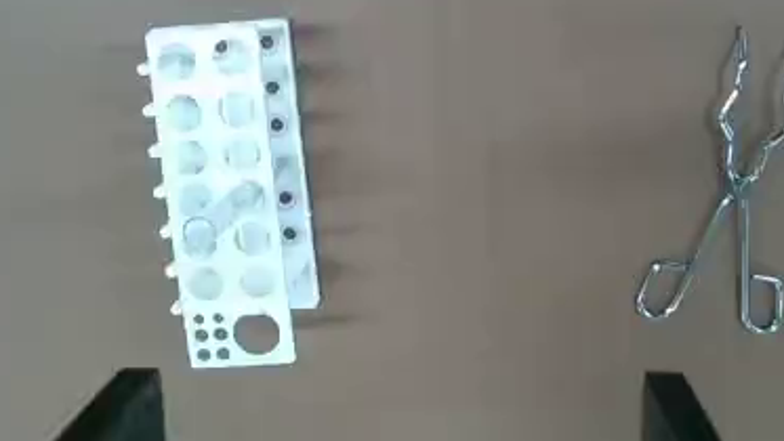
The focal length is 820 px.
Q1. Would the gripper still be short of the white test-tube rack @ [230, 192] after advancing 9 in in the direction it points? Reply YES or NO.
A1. YES

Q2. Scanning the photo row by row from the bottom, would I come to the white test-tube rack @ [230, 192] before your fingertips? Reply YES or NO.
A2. NO.

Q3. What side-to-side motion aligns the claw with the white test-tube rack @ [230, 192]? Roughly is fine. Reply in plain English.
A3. It's 5 in left.

